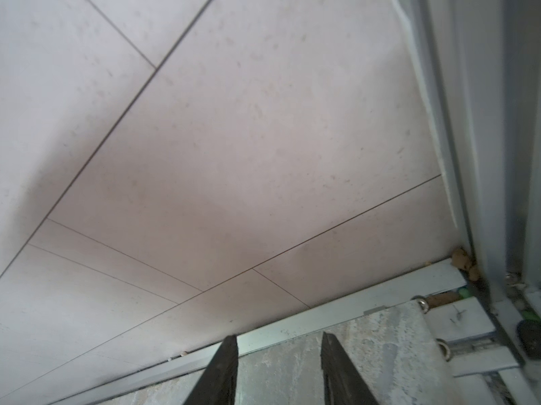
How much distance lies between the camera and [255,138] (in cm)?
11.1

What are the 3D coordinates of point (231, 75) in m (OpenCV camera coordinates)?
(-0.015, -0.046, 0.093)

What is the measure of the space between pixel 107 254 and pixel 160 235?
4.8 cm

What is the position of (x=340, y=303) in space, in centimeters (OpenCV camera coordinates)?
(6.6, 8.9, 20.5)

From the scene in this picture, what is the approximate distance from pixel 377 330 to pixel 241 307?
129 millimetres

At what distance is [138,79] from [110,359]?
14.89 inches

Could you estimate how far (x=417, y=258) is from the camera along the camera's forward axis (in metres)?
0.176

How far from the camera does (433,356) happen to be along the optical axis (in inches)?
5.41

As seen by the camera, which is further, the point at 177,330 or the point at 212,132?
the point at 177,330

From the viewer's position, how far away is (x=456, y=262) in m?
0.166

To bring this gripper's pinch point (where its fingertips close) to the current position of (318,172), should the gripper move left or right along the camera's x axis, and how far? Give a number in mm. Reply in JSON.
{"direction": "right", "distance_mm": 23}

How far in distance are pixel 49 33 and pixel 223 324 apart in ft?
0.817

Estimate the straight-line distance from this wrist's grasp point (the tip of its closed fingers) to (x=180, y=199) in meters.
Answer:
0.090

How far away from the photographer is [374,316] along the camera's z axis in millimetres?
171

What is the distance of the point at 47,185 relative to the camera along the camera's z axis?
0.411 ft

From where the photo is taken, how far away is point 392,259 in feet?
0.580

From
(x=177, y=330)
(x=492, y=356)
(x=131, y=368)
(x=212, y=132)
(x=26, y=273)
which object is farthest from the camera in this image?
(x=131, y=368)

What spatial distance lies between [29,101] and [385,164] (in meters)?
0.160

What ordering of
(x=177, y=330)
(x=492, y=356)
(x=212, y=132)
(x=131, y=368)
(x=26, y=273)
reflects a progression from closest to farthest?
(x=212, y=132), (x=492, y=356), (x=26, y=273), (x=177, y=330), (x=131, y=368)

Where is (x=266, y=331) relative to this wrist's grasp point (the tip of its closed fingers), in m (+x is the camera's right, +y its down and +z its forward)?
(-0.006, 0.075, 0.148)

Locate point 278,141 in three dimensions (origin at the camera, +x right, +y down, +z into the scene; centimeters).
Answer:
(0.4, -2.7, 11.1)

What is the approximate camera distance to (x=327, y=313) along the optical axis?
20.6cm

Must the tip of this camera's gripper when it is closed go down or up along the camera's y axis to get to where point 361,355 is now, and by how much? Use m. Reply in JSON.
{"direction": "down", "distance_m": 0.051}

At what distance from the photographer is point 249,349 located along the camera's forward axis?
9.19 inches

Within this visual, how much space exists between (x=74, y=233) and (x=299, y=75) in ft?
0.533

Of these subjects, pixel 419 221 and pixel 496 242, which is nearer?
pixel 496 242

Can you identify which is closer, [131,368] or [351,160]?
[351,160]
